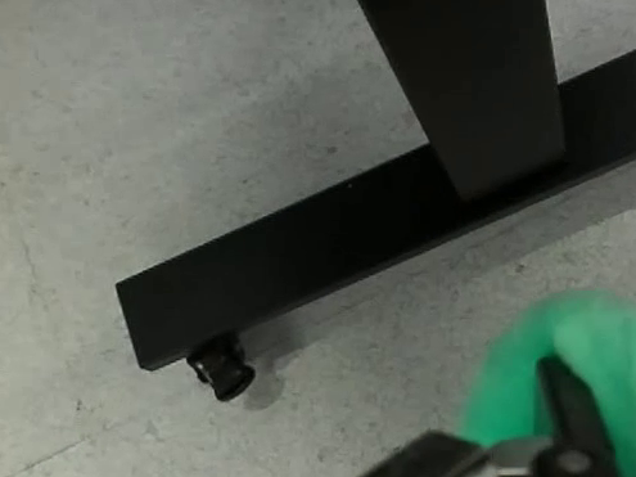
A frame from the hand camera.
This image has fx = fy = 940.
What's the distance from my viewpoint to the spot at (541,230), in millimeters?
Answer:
729 millimeters
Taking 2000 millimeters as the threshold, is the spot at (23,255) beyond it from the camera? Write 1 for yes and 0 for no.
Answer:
0
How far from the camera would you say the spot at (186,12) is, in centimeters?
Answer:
89.1 centimeters
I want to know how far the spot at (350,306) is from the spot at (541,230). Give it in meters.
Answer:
0.165 meters
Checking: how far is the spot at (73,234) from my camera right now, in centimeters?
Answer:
86.1 centimeters
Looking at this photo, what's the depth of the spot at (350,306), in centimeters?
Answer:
76.2 centimeters
